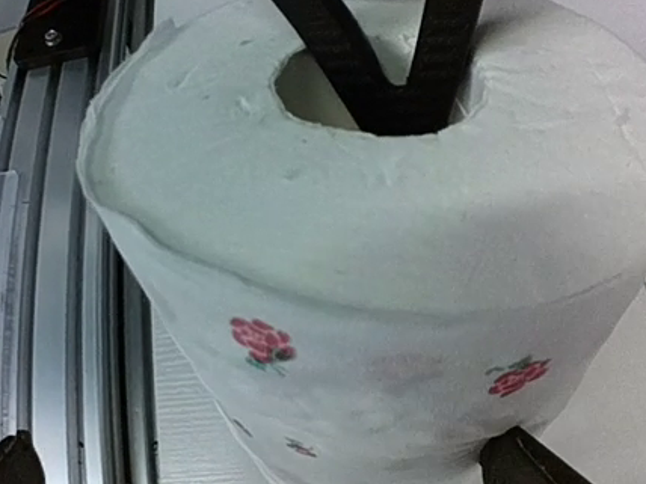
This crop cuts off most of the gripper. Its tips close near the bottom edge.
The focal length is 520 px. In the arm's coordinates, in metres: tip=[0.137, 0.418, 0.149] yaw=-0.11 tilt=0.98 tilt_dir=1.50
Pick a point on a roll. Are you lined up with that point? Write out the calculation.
Roll: at (381, 300)
Going straight down, the gripper lands at: (284, 473)
Error right in the picture ≈ 0.017 m
Error up in the picture ≈ 0.017 m
Picture right, in the arm's axes = (cos(yaw), sin(yaw)) = (cos(-0.11), sin(-0.11)) = (0.994, -0.110)
Picture up, in the arm's axes = (-sin(yaw), cos(yaw)) = (0.110, 0.994)
Move = error right * picture right + error up * picture up = 0.017 * (0.994, -0.110) + 0.017 * (0.110, 0.994) = (0.019, 0.015) m
Goal = tip + move = (0.137, 0.418) + (0.019, 0.015) = (0.156, 0.433) m
Distance to move = sqrt(0.019^2 + 0.015^2) = 0.024 m
Lined up (within 0.02 m)? 0.024 >= 0.02, so no
